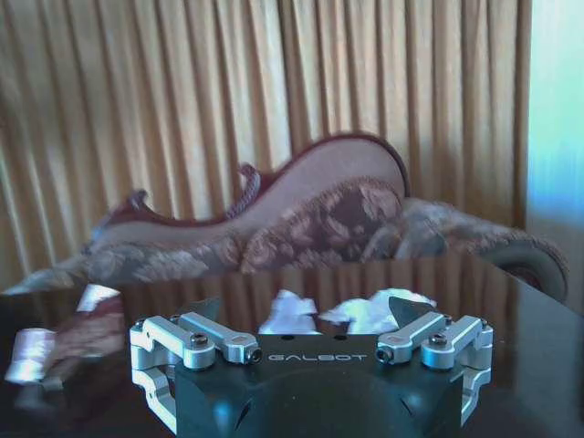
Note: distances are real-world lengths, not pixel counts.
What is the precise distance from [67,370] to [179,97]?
2110 mm

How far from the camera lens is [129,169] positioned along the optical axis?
2318 mm

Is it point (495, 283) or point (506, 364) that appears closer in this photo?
point (506, 364)

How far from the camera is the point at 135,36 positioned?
214.8cm

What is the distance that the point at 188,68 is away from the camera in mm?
2186

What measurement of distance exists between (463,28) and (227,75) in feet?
4.869

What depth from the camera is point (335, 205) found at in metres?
1.550

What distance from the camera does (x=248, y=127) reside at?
7.382 ft

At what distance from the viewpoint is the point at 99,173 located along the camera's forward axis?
2.313 meters

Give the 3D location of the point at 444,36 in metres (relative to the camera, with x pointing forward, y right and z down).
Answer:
(2.204, 0.971, -1.157)

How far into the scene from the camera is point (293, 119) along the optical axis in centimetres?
225.1

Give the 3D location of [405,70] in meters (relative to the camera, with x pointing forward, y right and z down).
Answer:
(2.234, 0.735, -0.951)

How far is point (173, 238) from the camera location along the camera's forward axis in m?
1.740

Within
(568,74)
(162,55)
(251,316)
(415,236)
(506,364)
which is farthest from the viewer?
(162,55)

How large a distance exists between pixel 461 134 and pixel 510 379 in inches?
90.02

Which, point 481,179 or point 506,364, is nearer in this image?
point 506,364

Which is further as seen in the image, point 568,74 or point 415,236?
point 568,74

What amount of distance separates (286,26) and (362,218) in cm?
137.6

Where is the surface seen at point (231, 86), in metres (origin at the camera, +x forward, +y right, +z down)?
(2.213, -0.357, -0.843)

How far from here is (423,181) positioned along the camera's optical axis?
236.8 cm

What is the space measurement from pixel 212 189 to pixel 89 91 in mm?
962

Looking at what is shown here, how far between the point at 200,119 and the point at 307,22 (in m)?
0.885

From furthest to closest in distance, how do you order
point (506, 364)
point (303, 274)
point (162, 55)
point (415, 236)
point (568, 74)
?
point (162, 55)
point (568, 74)
point (415, 236)
point (303, 274)
point (506, 364)
